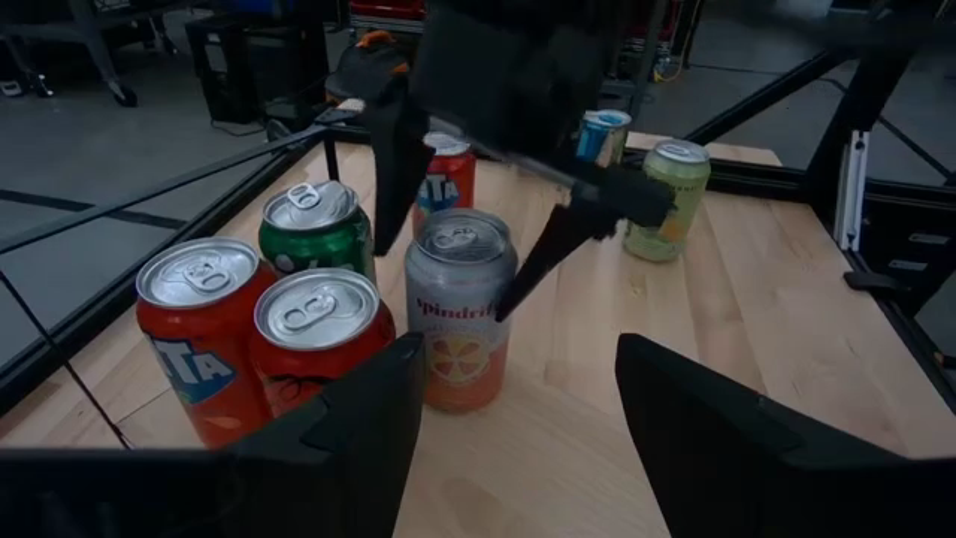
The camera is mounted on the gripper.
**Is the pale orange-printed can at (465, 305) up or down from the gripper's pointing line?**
down

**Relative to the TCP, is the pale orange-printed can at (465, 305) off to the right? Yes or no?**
no

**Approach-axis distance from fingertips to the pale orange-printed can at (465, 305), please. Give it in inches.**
5.9 inches

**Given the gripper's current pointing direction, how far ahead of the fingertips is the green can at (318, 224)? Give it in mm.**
173 millimetres

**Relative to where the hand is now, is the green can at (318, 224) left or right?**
left

